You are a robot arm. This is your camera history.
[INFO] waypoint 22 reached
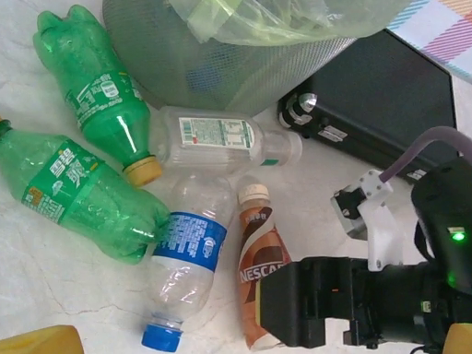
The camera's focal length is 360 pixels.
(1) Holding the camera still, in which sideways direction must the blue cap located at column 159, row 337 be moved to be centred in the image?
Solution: right
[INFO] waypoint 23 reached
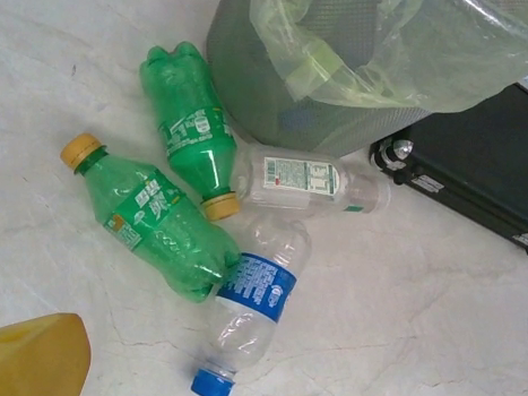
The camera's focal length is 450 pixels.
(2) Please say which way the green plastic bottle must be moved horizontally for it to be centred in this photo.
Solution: right
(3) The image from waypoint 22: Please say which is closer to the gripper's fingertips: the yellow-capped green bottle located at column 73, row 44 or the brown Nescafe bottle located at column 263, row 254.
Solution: brown Nescafe bottle
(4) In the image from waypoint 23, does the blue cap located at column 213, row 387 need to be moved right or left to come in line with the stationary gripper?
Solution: right
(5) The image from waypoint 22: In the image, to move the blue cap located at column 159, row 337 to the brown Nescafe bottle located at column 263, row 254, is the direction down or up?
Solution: up
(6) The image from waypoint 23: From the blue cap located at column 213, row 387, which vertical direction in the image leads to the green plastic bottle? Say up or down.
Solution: up
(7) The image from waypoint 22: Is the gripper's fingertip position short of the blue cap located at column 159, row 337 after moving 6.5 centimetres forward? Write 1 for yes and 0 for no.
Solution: 1
